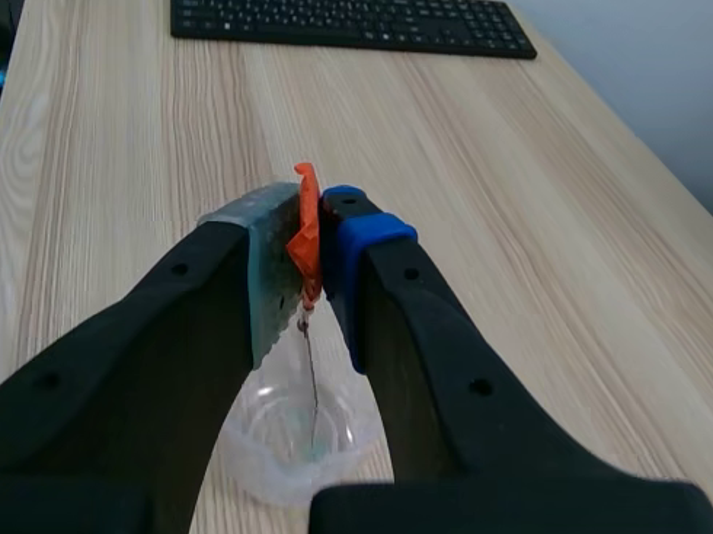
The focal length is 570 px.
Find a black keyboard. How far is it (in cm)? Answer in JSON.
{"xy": [344, 12], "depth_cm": 64.8}
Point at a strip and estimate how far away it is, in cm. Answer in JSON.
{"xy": [313, 380], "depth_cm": 33.4}
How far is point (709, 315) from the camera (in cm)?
43.6
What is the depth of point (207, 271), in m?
0.088
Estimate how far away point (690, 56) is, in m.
0.743
